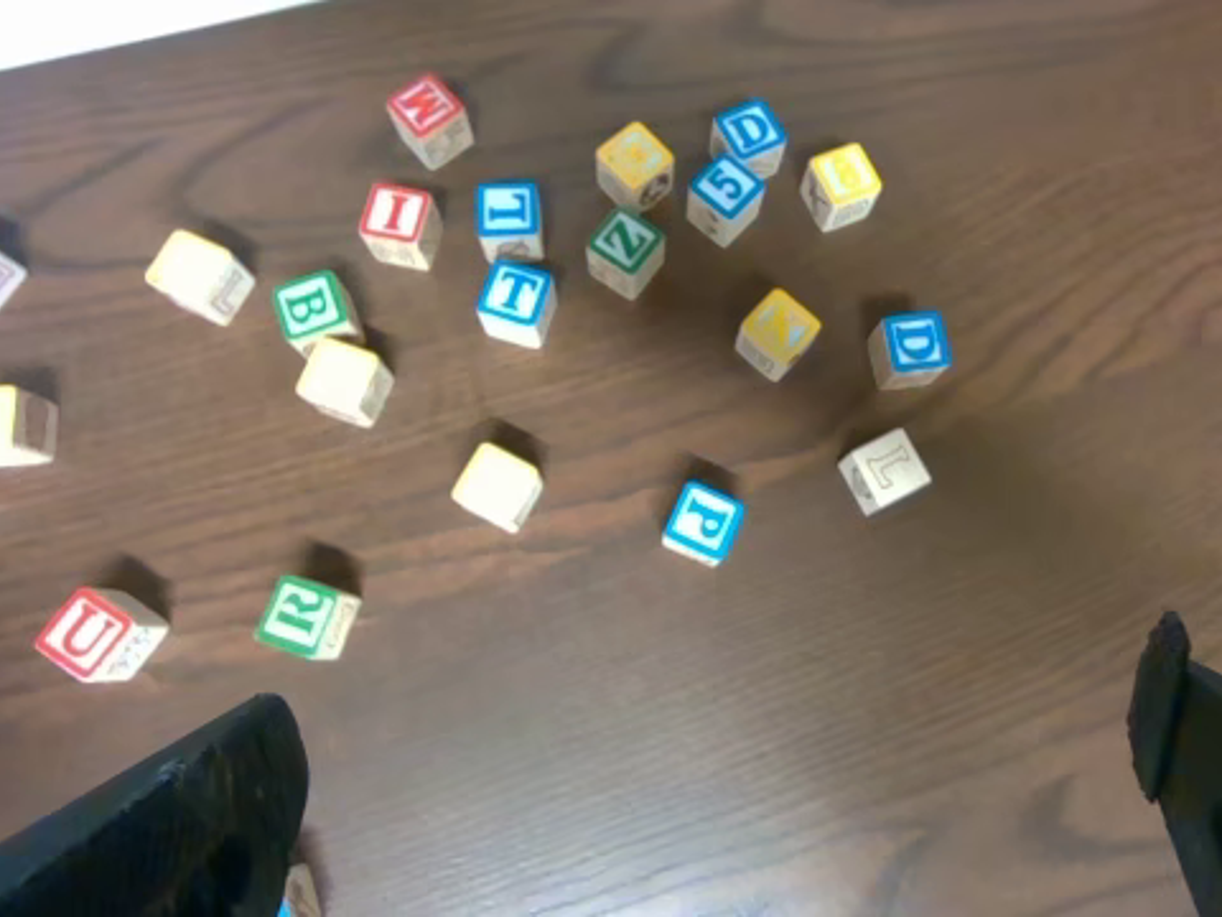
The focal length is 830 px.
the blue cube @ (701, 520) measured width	3.1 cm
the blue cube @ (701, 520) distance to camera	38.8 cm
